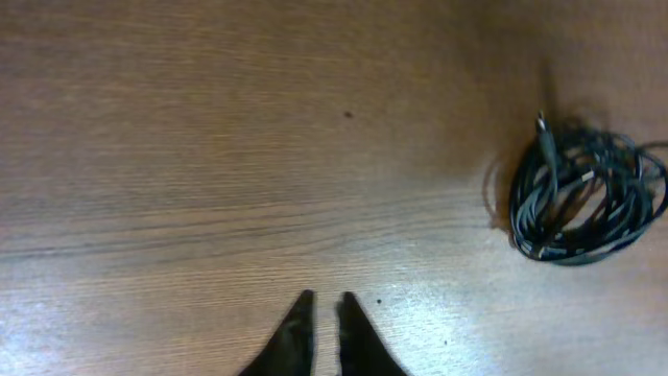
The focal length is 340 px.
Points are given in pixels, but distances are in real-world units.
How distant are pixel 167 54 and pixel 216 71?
0.02 m

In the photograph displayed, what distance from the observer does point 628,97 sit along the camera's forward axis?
0.24 m

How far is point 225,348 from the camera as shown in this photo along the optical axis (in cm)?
21.7

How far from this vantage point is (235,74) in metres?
0.18

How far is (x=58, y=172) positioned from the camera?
0.17 metres

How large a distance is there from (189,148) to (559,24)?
241 mm

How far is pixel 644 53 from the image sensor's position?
0.785 feet

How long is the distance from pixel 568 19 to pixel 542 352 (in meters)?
0.27

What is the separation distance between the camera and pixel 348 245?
21.9 centimetres

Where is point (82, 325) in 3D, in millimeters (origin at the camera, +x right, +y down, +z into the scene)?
(-143, 78, 190)

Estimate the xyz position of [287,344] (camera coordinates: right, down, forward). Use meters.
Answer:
(-0.009, 0.030, 0.064)

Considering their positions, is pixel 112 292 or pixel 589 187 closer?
pixel 112 292

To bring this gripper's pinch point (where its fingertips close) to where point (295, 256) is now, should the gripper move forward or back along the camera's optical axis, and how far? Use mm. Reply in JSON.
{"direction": "forward", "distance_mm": 117}

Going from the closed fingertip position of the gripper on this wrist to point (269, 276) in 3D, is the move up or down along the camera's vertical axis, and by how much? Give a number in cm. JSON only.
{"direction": "down", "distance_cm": 2.1}

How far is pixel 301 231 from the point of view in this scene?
0.21 meters

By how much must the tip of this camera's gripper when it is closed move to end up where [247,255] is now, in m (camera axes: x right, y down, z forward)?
(-0.051, 0.006, 0.109)

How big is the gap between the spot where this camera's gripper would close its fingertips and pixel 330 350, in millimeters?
164

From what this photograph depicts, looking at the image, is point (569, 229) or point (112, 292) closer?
point (112, 292)

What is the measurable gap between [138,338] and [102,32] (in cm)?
16.9

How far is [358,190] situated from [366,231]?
29mm

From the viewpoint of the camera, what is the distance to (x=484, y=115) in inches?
8.62

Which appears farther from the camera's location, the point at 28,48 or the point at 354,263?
the point at 354,263

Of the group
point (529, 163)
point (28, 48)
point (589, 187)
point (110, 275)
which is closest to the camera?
point (28, 48)

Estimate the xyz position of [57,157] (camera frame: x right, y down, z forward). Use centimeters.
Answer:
(-13.7, -1.6, 16.6)

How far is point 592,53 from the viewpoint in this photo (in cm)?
22.8

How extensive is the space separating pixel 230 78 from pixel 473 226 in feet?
0.61

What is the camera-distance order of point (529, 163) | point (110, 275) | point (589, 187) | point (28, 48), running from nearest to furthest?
point (28, 48), point (110, 275), point (529, 163), point (589, 187)
